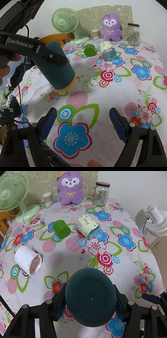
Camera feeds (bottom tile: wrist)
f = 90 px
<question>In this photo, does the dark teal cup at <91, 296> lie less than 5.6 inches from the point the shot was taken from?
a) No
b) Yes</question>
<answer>b</answer>
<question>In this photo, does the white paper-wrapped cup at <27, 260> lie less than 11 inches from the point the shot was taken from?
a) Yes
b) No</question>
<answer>a</answer>
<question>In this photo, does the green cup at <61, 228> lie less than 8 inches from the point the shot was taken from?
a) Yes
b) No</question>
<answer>b</answer>
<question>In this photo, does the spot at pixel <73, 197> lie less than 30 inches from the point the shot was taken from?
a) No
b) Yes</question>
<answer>b</answer>
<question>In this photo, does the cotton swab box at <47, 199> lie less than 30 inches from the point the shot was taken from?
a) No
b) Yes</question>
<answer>b</answer>
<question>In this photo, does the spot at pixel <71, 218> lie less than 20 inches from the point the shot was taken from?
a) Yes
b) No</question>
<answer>a</answer>
